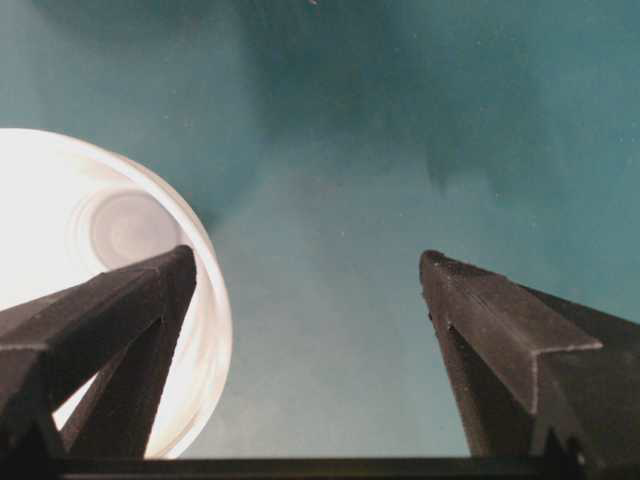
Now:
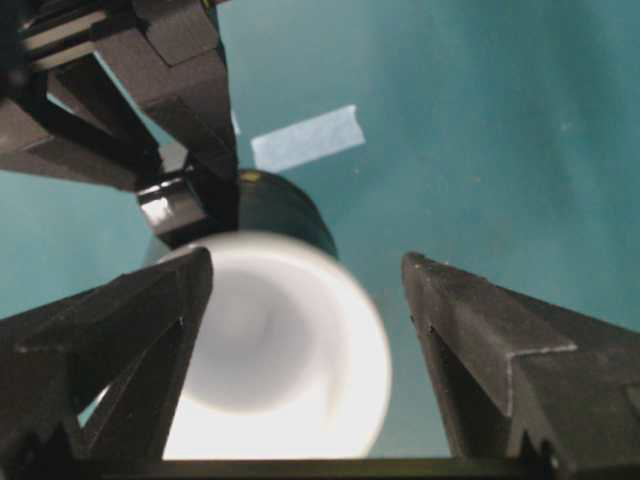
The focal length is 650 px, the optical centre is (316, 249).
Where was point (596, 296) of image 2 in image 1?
[523, 182]
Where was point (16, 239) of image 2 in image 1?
out of view
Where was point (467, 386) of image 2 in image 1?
on the gripper
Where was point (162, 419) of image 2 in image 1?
on the gripper
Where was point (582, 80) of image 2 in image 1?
out of view
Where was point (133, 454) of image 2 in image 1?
on the gripper
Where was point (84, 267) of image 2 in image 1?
out of view
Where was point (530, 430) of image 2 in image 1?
on the gripper
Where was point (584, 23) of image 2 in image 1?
out of view
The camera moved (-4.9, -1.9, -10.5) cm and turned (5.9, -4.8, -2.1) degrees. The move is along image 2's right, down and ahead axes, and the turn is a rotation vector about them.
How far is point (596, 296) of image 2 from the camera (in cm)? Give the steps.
In image 1: (523, 182)
Lens distortion: small
Without the rotation = (523, 182) rotated by (-5.9, 4.8, 2.1) degrees = (585, 257)
Shift in y = 257 − 296 = -39 px
Pixels from centre = 257 − 249 = 8 px
Depth = (focal length × move down − pixels from centre × move ahead) / shift = (650 × (-1.9) − 8 × (-10.5)) / (-39) = (-1235 − (-84)) / (-39) = -1151 / (-39) = 29.5 cm
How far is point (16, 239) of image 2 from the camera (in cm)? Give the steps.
In image 1: out of view, so can't triangulate
Depth ≈ 31.4 cm
